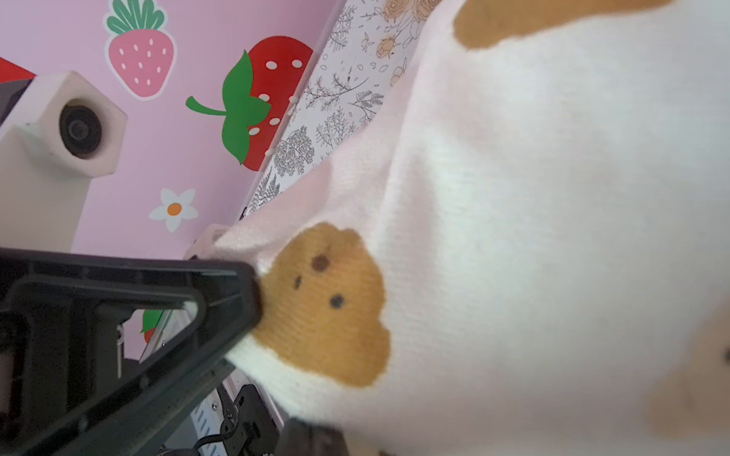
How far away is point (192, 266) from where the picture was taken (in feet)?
0.326

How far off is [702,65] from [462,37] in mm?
40

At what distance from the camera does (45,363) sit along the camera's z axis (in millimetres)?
106

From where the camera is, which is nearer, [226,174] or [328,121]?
[328,121]

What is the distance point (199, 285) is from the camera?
100mm

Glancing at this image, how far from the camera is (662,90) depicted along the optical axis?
0.074 m

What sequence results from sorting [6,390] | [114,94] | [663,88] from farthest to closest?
[114,94] > [6,390] > [663,88]

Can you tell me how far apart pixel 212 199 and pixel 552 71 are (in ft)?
1.666

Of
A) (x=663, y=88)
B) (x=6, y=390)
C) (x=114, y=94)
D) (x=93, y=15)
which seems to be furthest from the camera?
(x=114, y=94)

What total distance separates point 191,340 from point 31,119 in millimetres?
97

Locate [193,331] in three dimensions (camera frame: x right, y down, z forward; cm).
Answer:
(-4.3, 2.4, 9.8)

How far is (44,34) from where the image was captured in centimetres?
33.4

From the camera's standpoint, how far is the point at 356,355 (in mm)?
86

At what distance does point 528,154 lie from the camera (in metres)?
0.081

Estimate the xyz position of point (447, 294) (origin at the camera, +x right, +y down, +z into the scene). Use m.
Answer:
(0.015, 0.012, 0.084)

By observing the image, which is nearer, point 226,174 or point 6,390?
point 6,390

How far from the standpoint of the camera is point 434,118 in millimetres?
89

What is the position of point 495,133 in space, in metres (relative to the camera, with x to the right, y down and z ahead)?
(0.024, -0.017, 0.083)

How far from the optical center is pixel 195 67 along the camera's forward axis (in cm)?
43.3

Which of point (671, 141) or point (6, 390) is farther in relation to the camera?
point (6, 390)

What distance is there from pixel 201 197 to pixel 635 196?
0.513m

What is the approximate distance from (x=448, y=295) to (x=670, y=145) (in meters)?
0.043

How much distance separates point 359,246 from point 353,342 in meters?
0.019
